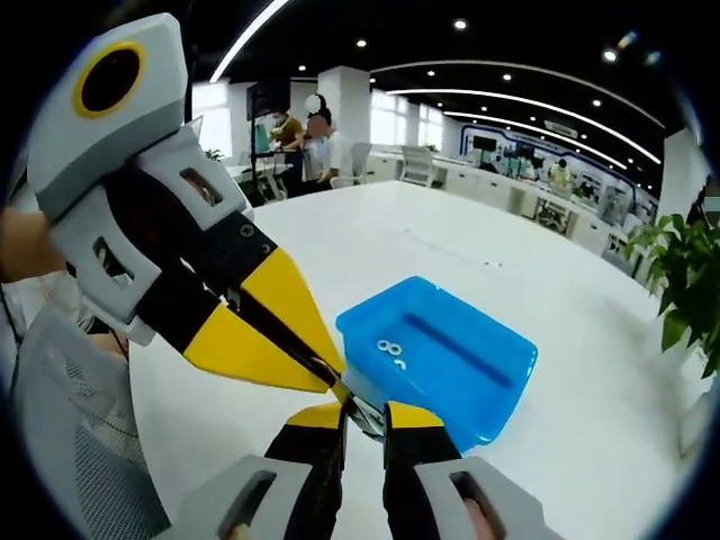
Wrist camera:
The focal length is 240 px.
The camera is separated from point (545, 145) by 3455 mm.
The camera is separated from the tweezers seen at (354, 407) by 93 mm.
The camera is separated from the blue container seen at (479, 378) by 216 mm.
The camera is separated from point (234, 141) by 2882 mm.
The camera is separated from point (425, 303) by 274 mm.
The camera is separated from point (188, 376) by 199 mm.
